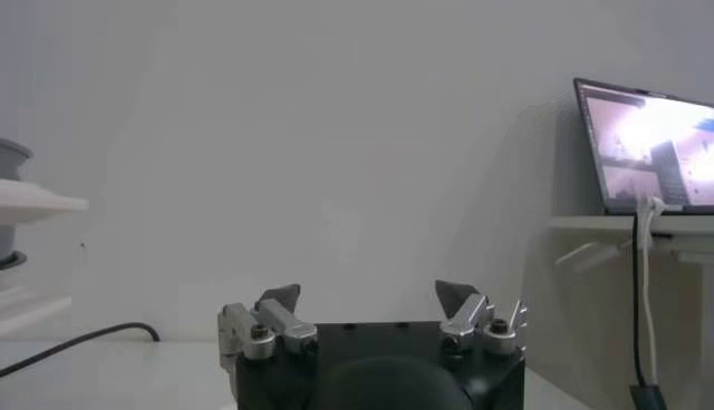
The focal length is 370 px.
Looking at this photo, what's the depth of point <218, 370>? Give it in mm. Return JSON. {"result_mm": 438}
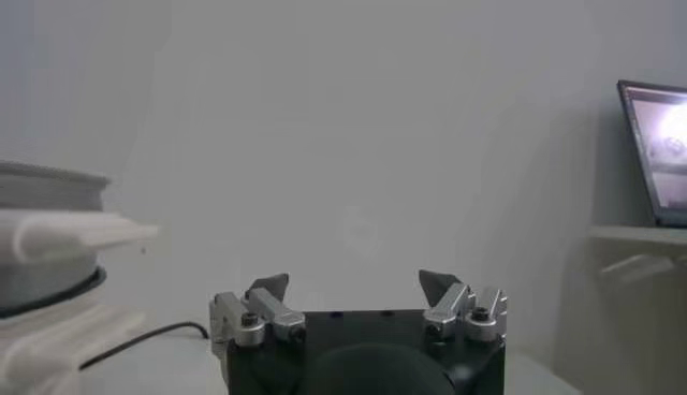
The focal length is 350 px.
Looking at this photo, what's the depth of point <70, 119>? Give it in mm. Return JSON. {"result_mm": 522}
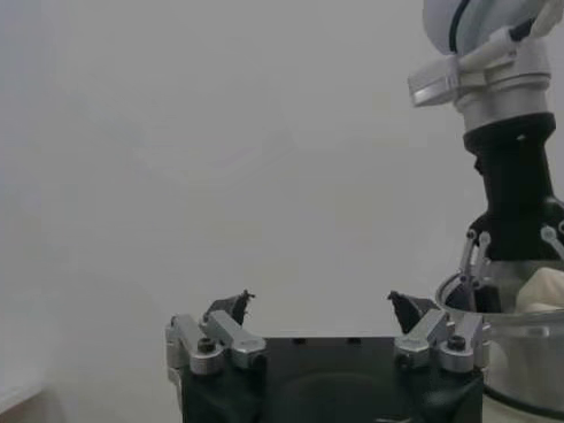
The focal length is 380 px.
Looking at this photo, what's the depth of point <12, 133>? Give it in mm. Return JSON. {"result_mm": 664}
